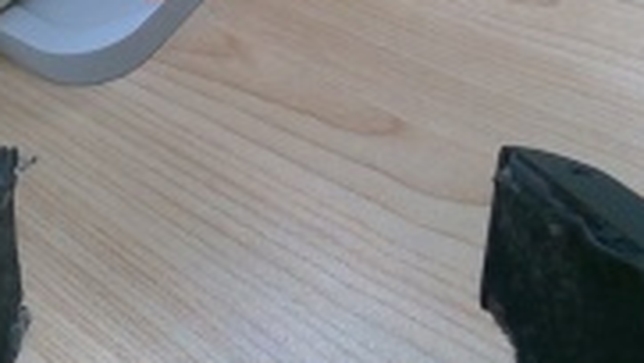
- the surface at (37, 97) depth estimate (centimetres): 20.0
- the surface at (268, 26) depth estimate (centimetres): 21.3
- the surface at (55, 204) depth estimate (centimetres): 18.2
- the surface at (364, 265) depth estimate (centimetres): 17.3
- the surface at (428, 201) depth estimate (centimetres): 18.2
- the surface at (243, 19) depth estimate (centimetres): 21.4
